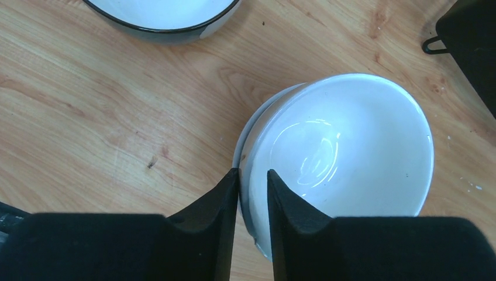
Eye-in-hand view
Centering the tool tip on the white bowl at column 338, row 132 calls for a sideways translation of 0.059 m to the right.
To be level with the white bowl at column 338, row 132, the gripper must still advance 0.037 m.
